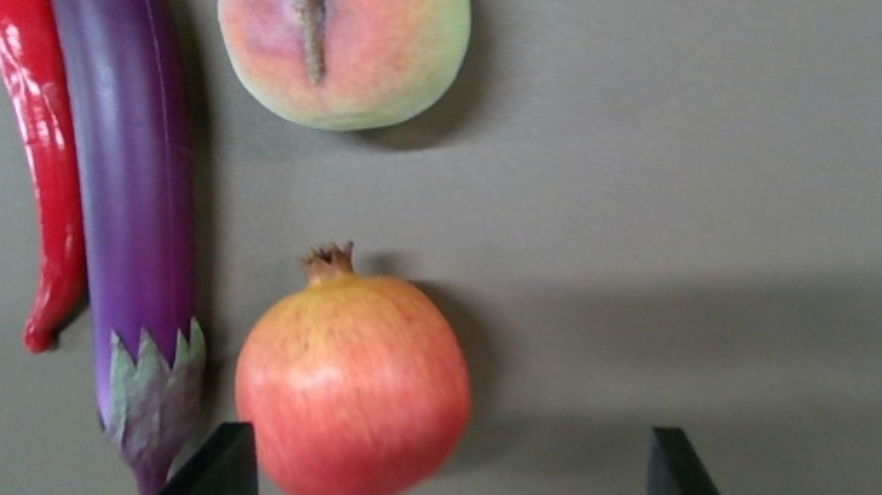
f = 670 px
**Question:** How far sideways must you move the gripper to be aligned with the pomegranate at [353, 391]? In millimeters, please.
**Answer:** Left 35 mm

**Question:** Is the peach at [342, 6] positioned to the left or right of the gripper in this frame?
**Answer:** Left

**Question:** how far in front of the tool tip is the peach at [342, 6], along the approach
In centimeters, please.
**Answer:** Approx. 5.3 cm

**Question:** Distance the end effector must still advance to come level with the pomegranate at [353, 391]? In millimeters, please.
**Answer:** Approx. 42 mm

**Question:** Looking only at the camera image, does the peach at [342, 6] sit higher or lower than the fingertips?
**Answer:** Higher

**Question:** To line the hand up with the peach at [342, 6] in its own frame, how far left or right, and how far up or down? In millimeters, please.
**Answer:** Left 37 mm / up 113 mm

